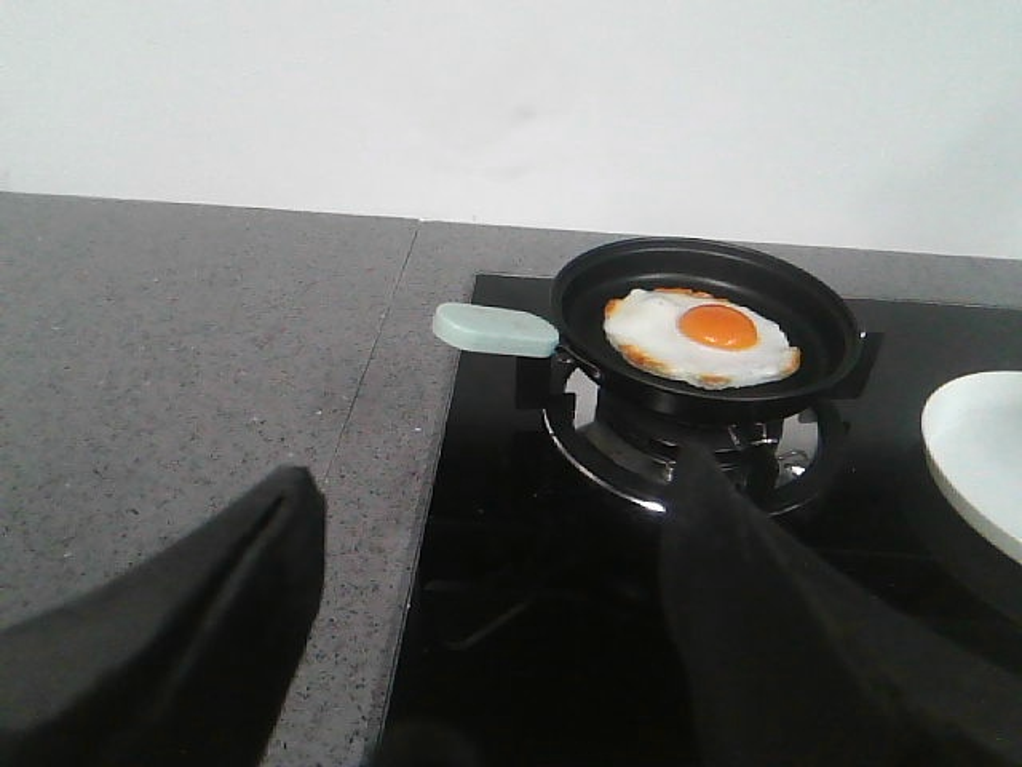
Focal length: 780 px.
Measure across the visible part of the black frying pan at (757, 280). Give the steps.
Physical size ~ 15.8 cm
Opposite edges: (552, 316), (862, 347)
Apparent size = sqrt((862 - 552)**2 + (347 - 316)**2) = 312 px
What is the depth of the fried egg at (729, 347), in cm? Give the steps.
Physical size ~ 10.7 cm
Opposite edges: (605, 312), (797, 367)
Apparent size = sqrt((797 - 605)**2 + (367 - 312)**2) = 200 px
Depth = focal length * physical size / apparent size = 780 * 10.7 / 200 = 41.7 cm
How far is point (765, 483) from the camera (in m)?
0.405
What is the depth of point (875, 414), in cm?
49.5
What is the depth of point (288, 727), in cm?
31.8
